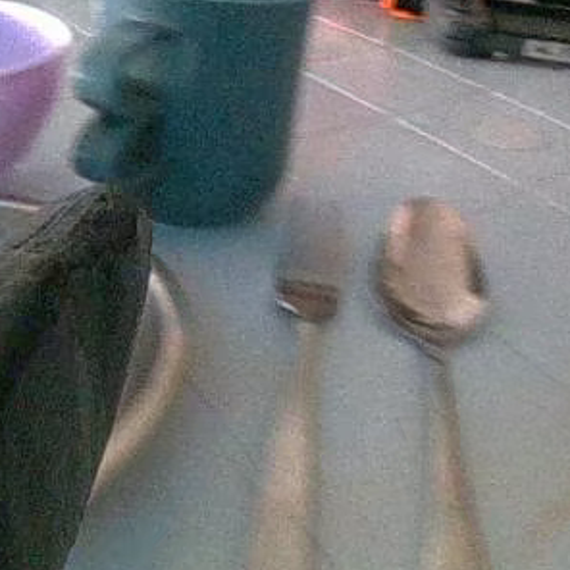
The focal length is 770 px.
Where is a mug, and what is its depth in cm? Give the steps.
Pixel: (189, 68)
Edges: (76, 71), (293, 107)
Size in the image = √((293 - 76)² + (107 - 71)²) = 220 px
True size ≈ 7.5 cm
Distance from the camera = focal length · true size / size in the image = 770 · 7.5 / 220 = 26.2 cm
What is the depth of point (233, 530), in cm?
17.1
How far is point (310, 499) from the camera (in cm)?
18.2
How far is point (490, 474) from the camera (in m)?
0.199
